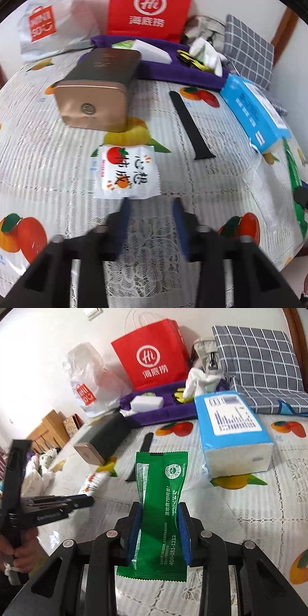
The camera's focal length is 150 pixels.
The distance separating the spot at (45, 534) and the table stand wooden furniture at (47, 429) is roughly 39.5 in.
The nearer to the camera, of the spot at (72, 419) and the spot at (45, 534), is the spot at (45, 534).
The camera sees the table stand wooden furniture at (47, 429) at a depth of 35.7 in.
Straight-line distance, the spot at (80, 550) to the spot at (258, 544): 6.3 in.
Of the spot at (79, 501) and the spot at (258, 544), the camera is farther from the spot at (79, 501).
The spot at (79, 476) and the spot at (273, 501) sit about 14.8 in from each other.
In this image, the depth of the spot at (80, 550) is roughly 2.5 in.
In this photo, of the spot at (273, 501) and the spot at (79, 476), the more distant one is the spot at (79, 476).
